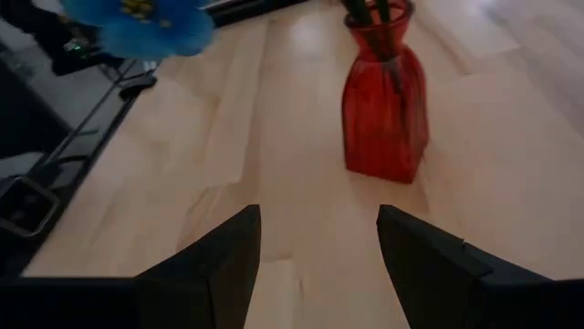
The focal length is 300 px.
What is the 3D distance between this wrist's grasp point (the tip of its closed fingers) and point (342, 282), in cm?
8.5

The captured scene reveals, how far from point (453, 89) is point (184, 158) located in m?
0.27

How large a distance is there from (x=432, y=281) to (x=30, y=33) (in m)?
0.78

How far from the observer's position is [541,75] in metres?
0.25

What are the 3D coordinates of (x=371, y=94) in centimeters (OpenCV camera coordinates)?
(4.7, -4.3, 18.0)

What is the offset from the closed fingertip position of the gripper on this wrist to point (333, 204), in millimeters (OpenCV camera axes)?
(17, 9, 107)

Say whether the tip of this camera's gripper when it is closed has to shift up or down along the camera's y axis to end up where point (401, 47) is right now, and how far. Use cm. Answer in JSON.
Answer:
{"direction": "up", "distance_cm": 8.6}

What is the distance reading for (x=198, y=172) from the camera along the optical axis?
282 mm

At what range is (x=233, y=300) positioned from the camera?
0.07m

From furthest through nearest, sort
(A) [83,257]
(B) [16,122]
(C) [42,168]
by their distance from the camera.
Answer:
(B) [16,122] → (C) [42,168] → (A) [83,257]

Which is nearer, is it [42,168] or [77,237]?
[77,237]

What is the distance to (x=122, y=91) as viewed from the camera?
0.46 meters

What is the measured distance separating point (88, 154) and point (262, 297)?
307 mm

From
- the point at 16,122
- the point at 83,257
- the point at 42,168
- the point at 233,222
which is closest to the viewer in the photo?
the point at 233,222

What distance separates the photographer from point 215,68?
17.01 inches

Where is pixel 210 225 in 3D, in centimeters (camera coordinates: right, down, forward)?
(-6.7, 4.7, 23.4)

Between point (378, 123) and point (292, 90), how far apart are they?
165mm

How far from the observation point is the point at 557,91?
0.753 ft

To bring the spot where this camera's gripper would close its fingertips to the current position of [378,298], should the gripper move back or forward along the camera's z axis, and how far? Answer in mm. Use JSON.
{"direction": "forward", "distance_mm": 55}

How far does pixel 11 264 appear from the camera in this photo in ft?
0.84

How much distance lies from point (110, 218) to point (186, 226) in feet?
0.28

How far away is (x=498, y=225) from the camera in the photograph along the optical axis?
0.17 meters

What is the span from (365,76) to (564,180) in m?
0.14

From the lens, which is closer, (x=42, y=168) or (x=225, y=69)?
(x=42, y=168)

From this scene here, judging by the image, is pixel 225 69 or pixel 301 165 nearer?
pixel 301 165

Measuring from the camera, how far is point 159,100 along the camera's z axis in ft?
1.35

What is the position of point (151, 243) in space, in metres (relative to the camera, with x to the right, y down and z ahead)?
(-0.114, 0.062, 0.237)
